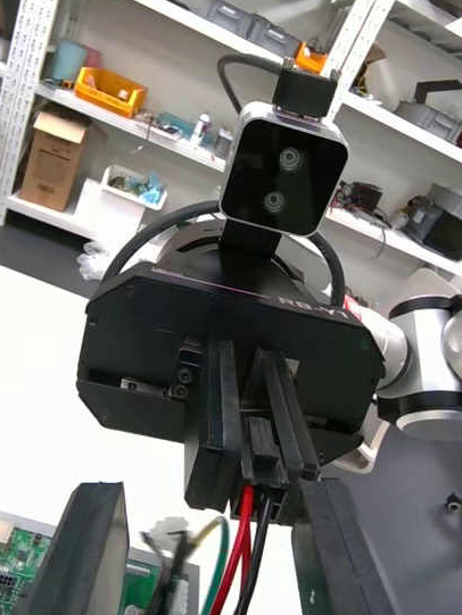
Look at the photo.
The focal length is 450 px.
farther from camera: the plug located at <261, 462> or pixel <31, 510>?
Pixel <31, 510>.
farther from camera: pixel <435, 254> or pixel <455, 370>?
Pixel <435, 254>.
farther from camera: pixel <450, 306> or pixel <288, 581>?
Pixel <288, 581>.
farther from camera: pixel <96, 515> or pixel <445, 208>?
Pixel <445, 208>.
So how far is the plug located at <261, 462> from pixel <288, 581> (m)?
~0.576 meters.
